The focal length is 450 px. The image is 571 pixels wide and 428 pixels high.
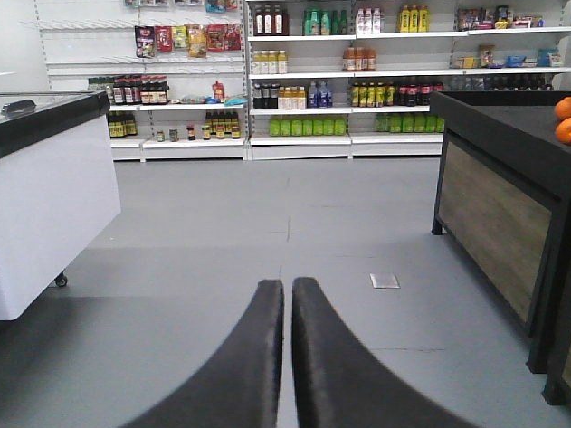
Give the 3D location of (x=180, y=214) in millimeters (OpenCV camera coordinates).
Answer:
(-649, 0, 2769)

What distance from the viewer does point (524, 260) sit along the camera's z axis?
1478 millimetres

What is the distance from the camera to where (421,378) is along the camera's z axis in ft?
4.704

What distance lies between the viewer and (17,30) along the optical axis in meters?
3.595

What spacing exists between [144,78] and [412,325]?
3245mm

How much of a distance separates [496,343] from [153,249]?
1.618 metres

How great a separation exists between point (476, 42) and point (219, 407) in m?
4.346

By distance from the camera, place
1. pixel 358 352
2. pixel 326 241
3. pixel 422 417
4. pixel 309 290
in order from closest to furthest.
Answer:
1. pixel 422 417
2. pixel 358 352
3. pixel 309 290
4. pixel 326 241

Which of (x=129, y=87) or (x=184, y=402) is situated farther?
(x=129, y=87)

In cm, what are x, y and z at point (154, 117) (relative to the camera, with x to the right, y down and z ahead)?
(-120.7, -89.2, 410.7)

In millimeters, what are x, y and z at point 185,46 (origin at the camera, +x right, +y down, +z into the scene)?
(-878, -1465, 3890)

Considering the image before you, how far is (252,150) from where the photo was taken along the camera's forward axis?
3.874 metres

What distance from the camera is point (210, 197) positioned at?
3.036 m

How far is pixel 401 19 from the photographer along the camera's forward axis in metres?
3.650

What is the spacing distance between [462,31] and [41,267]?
11.905ft

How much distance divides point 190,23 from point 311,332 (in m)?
4.173

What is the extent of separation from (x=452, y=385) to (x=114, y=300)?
1.323 meters

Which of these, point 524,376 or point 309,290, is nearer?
point 309,290

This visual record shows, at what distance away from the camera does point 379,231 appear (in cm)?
246.9

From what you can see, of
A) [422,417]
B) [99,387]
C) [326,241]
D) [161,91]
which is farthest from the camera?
[161,91]

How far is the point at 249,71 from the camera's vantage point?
12.971ft

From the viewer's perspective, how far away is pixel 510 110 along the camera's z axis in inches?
78.57

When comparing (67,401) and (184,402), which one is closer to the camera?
(184,402)
